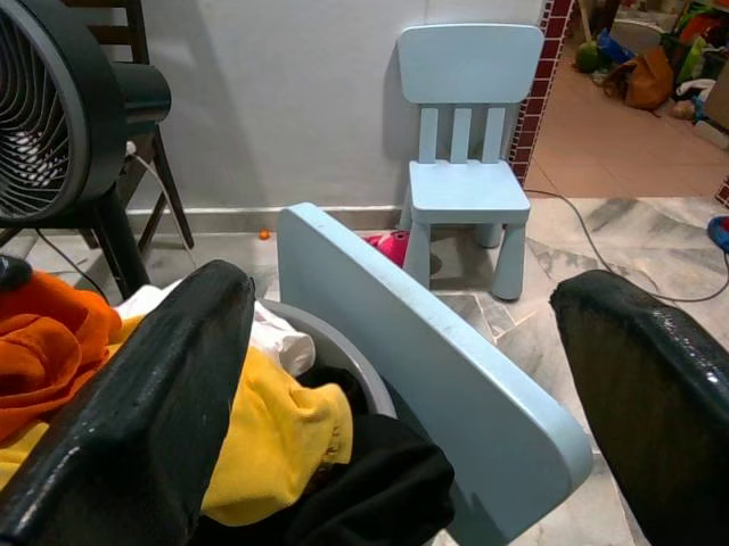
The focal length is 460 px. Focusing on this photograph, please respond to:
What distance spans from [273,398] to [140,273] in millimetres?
633

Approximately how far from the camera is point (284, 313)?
46.0 cm

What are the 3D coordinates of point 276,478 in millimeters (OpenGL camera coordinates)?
(-48, -117, -256)

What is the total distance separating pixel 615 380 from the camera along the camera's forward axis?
81 mm

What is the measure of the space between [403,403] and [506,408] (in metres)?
0.107

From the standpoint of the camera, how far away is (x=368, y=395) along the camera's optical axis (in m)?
0.389

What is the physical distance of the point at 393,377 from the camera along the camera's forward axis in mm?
405

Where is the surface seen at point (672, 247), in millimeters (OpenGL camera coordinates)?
(1021, 66, -1517)

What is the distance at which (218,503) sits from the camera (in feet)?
0.778

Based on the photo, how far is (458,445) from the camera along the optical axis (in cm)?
35.0

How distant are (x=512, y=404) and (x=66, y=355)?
0.271 metres

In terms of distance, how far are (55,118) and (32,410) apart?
0.397 metres

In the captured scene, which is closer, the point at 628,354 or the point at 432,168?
the point at 628,354

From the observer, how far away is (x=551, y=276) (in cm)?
138.8

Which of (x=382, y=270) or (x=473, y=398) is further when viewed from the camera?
(x=382, y=270)

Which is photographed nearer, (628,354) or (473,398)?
(628,354)

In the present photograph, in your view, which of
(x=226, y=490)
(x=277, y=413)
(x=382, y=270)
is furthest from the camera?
(x=382, y=270)

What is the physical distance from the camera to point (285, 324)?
0.399 m

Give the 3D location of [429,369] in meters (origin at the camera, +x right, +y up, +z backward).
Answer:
(0.053, -0.080, -0.364)

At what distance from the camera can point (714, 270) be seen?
4.705 feet

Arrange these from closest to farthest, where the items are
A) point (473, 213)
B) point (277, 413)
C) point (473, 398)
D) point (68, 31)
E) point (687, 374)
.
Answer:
point (687, 374) → point (277, 413) → point (473, 398) → point (68, 31) → point (473, 213)

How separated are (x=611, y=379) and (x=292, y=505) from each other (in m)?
0.238

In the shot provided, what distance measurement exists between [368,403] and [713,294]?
1.411m
